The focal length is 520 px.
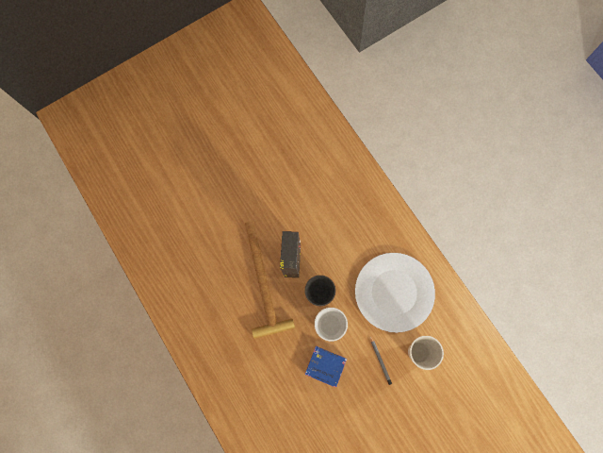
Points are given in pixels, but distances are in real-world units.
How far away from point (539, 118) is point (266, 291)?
1534mm

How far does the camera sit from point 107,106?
1.545 meters

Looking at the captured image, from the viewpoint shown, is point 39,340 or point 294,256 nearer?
point 294,256

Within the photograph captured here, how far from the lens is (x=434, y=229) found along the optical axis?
2.131m

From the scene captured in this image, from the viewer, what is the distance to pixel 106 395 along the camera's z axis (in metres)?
2.025

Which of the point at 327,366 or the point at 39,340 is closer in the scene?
the point at 327,366

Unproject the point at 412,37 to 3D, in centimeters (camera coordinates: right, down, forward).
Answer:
(49.7, -84.8, 233.4)

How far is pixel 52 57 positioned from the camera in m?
1.400

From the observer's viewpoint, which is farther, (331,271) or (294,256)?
(331,271)

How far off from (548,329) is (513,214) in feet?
1.551

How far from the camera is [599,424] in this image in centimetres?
194.2

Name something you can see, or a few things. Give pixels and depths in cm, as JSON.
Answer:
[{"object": "plate", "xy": [395, 293], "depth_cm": 138.7}, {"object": "box", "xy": [325, 366], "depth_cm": 133.0}, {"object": "hammer", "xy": [264, 290], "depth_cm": 137.9}]

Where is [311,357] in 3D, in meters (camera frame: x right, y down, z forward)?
(0.026, 0.341, 1.361)

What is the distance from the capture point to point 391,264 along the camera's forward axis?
4.591ft

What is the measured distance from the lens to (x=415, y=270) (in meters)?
1.392

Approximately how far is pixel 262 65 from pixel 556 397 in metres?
1.616

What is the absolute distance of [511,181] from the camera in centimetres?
216.6

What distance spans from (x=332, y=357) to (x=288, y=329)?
13.2cm
